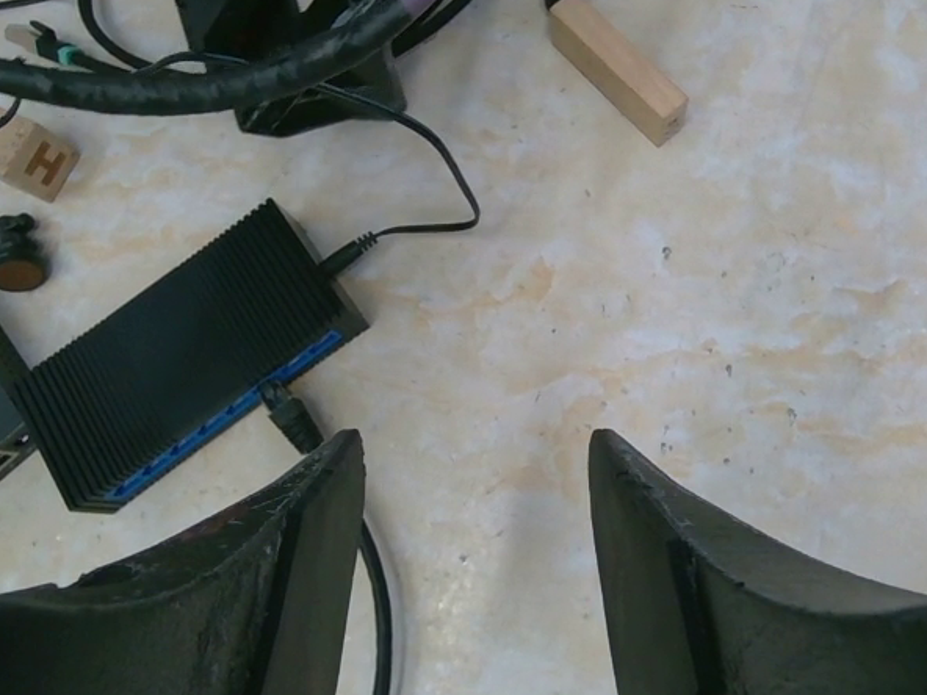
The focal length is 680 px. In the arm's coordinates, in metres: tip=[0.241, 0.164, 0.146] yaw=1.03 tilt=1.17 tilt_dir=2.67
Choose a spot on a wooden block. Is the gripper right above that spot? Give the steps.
Wooden block: at (589, 41)
Going straight down, the gripper lands at: (529, 492)
Error right in the image ≈ 0.030 m
Error up in the image ≈ 0.188 m
Image right, in the arm's axes = (cos(yaw), sin(yaw)) = (cos(1.03), sin(1.03)) = (0.515, 0.857)
Image up, in the arm's axes = (-sin(yaw), cos(yaw)) = (-0.857, 0.515)
Move = error right × image right + error up × image up = 0.030 × (0.515, 0.857) + 0.188 × (-0.857, 0.515) = (-0.146, 0.123) m
Goal = tip + move = (0.241, 0.164) + (-0.146, 0.123) = (0.095, 0.287) m
Distance to move = √((-0.146)² + 0.123²) = 0.191 m
Lined up (within 0.02 m)? 0.191 ≥ 0.02, so no
